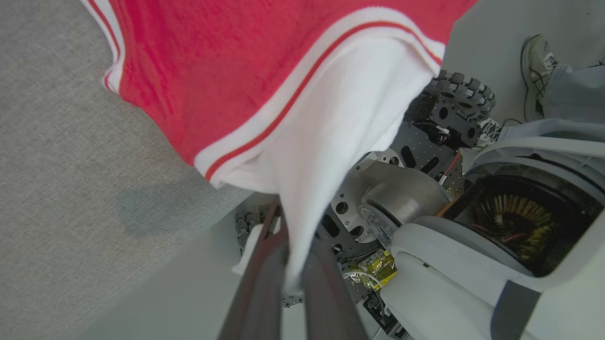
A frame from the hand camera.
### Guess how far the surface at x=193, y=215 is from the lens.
193 mm

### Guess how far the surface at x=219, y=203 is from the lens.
199 mm

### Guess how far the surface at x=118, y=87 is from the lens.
143 mm

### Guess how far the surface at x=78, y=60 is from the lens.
135 mm

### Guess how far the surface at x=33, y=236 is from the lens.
152 mm

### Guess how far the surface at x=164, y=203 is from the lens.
182 mm

